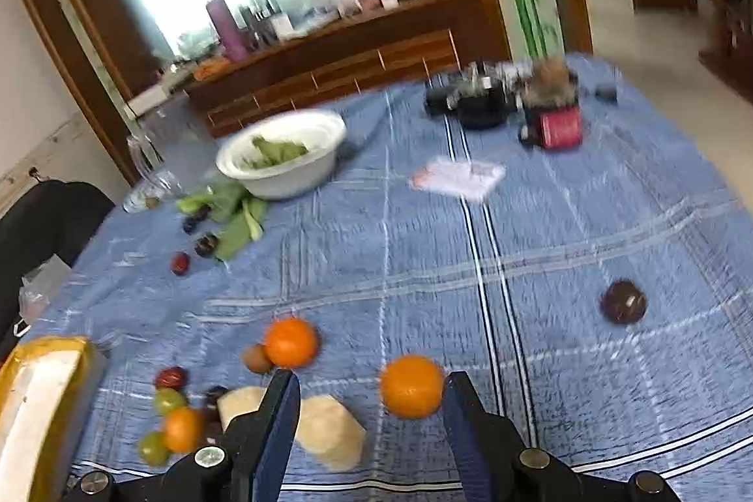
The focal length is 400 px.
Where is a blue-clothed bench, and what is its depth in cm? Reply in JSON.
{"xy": [603, 414], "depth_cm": 17.5}
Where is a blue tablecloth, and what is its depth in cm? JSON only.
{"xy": [570, 283], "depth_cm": 24.0}
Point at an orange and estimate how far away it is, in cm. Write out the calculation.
Pixel: (412, 386)
Edges: (412, 354), (412, 419)
Span in the image = 419 − 354 = 65 px
Actual span ≈ 3.6 cm
Distance from the camera = focal length × actual span / span in the image = 400 × 3.6 / 65 = 22.2 cm
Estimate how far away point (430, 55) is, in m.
0.959
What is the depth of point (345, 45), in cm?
95.8
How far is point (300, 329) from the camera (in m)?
0.263
